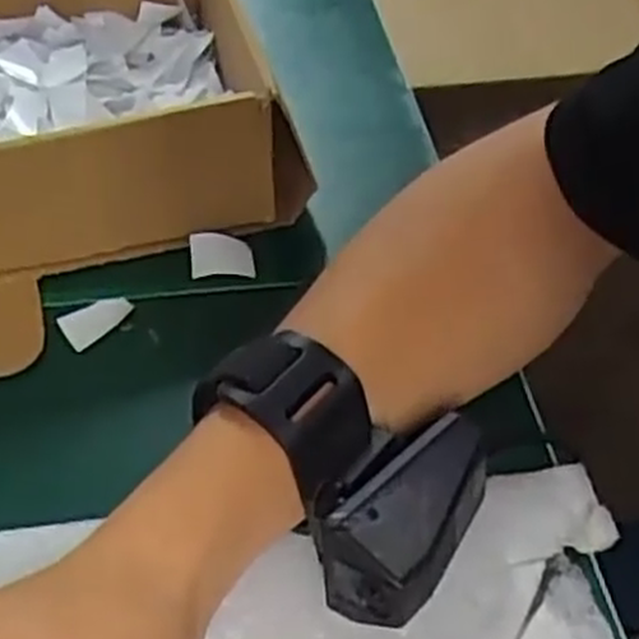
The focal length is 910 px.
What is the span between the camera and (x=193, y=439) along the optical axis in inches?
11.05

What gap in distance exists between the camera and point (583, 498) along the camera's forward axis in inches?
12.71

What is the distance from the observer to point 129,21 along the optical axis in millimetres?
514

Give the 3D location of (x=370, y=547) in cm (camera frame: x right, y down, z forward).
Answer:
(1.4, 6.2, 25.8)

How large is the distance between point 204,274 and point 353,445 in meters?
0.138

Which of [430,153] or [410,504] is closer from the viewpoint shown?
[410,504]

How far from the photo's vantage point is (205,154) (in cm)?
37.6

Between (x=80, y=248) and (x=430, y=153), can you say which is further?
(x=430, y=153)

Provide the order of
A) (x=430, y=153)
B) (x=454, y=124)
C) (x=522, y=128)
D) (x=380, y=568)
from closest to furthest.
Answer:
(x=380, y=568)
(x=522, y=128)
(x=430, y=153)
(x=454, y=124)

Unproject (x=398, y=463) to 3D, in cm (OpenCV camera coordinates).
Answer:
(2.4, 4.3, 28.4)

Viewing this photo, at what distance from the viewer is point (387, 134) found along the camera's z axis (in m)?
0.473

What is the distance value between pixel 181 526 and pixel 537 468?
13.8 cm

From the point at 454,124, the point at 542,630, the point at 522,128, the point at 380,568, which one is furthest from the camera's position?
the point at 454,124

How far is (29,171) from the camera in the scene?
0.358 m

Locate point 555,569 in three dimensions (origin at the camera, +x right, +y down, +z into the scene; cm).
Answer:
(7.5, 8.0, 30.6)

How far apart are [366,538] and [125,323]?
0.166 m

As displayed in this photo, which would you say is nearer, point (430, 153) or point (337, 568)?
point (337, 568)

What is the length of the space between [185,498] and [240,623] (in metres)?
0.054

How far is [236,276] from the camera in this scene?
398 millimetres

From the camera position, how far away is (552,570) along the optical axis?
0.305 metres

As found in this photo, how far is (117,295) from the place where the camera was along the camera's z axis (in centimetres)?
39.1

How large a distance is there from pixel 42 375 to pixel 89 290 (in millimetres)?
47

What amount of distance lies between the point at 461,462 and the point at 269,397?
0.063 m
